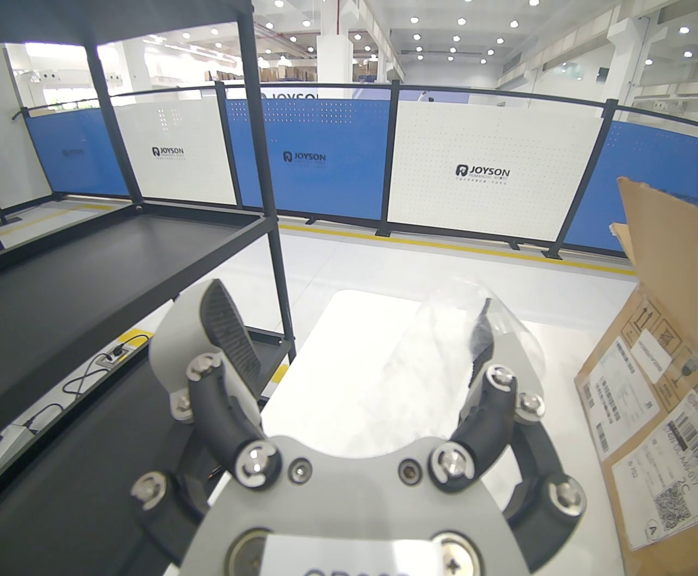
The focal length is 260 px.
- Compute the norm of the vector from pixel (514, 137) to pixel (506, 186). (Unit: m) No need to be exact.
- 0.4 m
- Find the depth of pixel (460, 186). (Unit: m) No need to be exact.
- 2.1 m
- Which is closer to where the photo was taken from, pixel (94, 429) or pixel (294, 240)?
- pixel (94, 429)
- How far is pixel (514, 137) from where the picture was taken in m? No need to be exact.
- 1.9 m
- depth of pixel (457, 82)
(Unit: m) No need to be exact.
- 4.5 m
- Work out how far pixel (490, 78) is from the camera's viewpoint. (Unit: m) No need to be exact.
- 4.4 m
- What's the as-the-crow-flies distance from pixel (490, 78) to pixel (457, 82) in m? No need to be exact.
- 0.6 m
